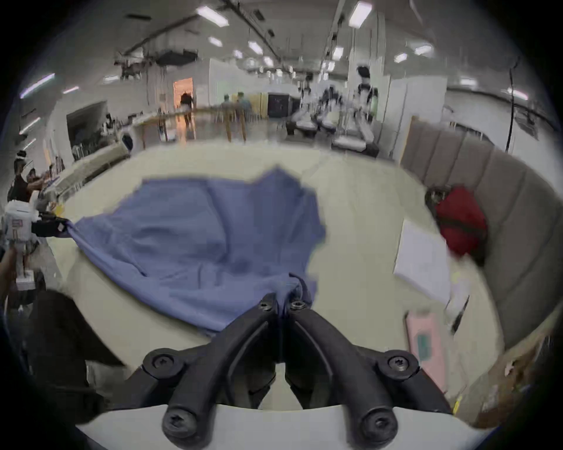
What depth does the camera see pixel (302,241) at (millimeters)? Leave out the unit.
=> 296
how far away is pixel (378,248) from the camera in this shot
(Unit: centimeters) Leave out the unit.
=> 28.5
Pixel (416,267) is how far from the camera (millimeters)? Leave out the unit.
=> 243
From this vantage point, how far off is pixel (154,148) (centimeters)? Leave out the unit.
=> 88.9
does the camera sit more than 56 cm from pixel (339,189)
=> no
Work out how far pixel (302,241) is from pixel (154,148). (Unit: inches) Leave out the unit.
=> 49.7
